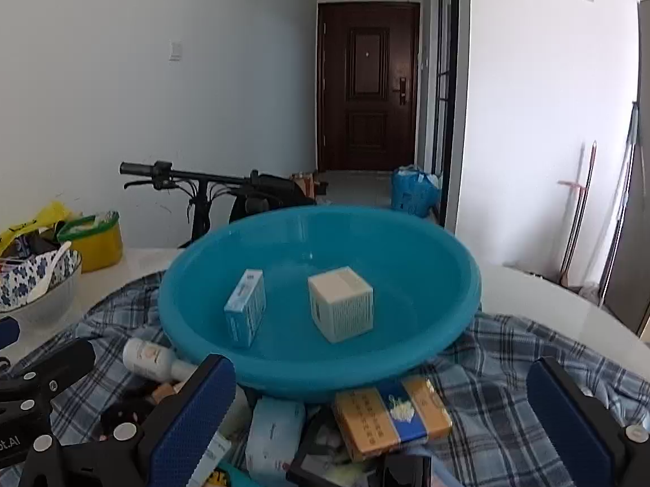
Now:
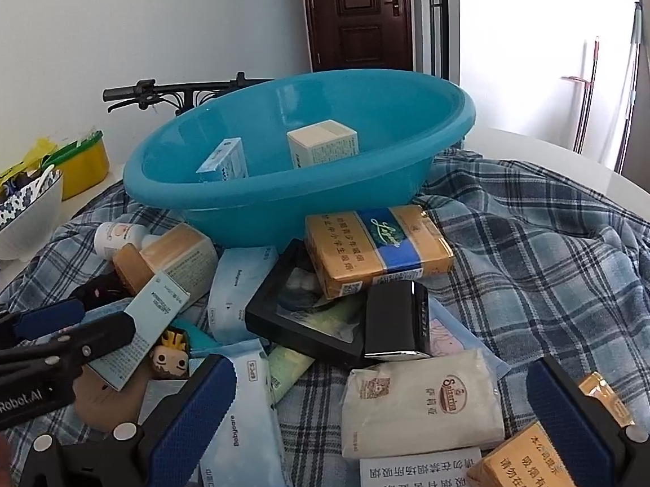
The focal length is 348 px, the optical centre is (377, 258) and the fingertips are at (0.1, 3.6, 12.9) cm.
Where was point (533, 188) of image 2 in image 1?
[523, 347]
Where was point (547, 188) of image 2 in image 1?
[536, 348]
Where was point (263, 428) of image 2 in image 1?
out of view
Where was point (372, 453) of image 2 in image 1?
out of view
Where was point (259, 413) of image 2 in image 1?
out of view
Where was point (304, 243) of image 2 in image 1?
[333, 412]
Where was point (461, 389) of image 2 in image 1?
out of view
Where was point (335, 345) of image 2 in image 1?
out of view
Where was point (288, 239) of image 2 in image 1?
[316, 401]
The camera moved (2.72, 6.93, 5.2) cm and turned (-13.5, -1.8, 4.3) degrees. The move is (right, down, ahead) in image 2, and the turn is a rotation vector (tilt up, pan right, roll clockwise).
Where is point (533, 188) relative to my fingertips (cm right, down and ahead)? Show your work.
In image 1: (523, 347)
Lens distortion: too large to triangulate
Estimated depth ≈ 30.8 cm
Right of the camera ≈ 15.0 cm
Down from the camera ≈ -6.7 cm
Offset = (right, down, depth) - fingertips = (15.0, -6.7, 30.8) - (0.1, 3.6, 12.9) = (14.9, -10.3, 17.9) cm
Between the fingers? no
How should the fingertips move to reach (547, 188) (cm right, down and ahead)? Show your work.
In image 1: (536, 348)
Lens distortion: too large to triangulate
Estimated depth ≈ 29.9 cm
Right of the camera ≈ 16.2 cm
Down from the camera ≈ -6.6 cm
Offset = (right, down, depth) - fingertips = (16.2, -6.6, 29.9) - (0.1, 3.6, 12.9) = (16.1, -10.2, 17.0) cm
Between the fingers? no
